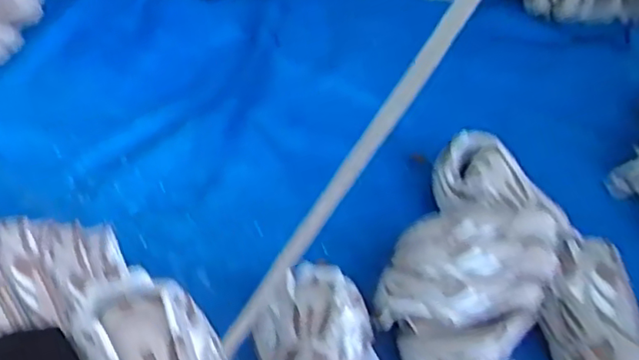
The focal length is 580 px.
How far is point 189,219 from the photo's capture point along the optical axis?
40.26 inches

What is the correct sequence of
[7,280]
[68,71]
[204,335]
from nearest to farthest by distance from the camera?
[204,335], [7,280], [68,71]

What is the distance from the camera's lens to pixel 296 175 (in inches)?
42.75

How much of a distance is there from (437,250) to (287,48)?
2.043 feet

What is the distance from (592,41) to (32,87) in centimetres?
128.5

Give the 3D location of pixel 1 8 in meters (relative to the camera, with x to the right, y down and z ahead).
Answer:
(-0.631, -0.345, 1.071)

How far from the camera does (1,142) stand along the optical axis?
99.5cm

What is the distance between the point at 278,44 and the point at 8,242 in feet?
2.560

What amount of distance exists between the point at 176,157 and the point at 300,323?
42.5 cm

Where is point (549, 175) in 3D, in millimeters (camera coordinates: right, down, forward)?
(473, -6, 1367)

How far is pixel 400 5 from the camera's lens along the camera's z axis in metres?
1.455

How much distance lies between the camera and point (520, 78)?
145.6 cm

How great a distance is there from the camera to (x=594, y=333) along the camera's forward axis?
37.39 inches

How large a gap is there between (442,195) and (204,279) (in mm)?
465

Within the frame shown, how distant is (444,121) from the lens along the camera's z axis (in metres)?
1.407

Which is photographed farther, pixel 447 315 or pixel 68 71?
pixel 68 71

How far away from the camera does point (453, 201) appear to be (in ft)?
3.640

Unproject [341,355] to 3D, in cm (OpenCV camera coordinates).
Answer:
(2.7, 24.4, 81.3)

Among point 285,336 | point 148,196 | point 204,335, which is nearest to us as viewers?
point 204,335

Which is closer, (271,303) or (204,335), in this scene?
(204,335)

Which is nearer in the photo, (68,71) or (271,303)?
(271,303)

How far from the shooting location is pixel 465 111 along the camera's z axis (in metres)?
1.438

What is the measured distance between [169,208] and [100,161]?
6.34 inches
